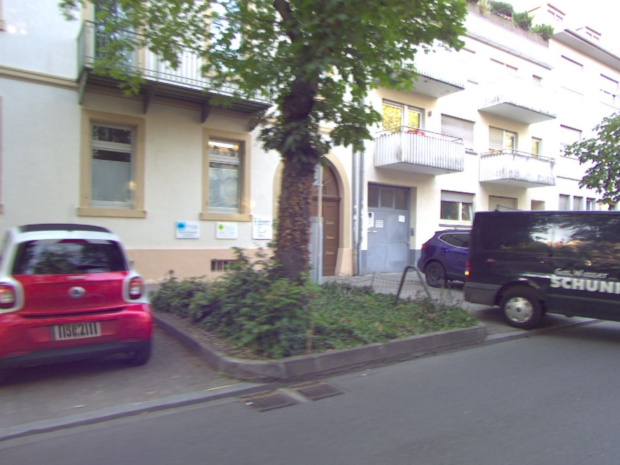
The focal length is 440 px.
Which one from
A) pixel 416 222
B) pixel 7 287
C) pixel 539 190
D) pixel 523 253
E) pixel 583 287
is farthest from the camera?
pixel 539 190

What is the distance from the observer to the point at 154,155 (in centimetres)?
1051

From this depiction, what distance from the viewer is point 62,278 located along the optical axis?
14.1 ft

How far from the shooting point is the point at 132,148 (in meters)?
10.4

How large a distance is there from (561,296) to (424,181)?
30.5 feet

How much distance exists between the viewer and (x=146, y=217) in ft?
34.2

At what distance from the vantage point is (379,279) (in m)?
12.4

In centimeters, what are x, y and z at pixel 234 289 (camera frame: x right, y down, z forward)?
(-100, 71, 571)

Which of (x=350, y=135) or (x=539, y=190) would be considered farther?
(x=539, y=190)

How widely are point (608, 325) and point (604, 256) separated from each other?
6.18 feet

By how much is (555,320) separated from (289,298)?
5.48m

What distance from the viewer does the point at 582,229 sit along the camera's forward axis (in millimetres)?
7234

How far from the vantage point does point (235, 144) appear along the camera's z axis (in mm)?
11925

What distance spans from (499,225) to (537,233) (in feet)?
2.17

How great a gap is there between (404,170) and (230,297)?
1116cm

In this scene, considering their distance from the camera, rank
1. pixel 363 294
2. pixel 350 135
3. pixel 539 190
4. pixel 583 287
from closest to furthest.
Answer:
pixel 350 135 < pixel 583 287 < pixel 363 294 < pixel 539 190

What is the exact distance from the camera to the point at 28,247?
14.2 ft

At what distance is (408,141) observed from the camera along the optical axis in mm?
13946

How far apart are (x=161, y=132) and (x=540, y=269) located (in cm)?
860

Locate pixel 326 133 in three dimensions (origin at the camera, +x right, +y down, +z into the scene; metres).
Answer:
(0.22, -1.32, 6.17)

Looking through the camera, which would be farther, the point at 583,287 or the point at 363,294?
the point at 363,294

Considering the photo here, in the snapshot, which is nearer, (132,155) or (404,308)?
(404,308)

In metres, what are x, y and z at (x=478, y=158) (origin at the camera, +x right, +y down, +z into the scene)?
(6.73, -2.84, 17.94)
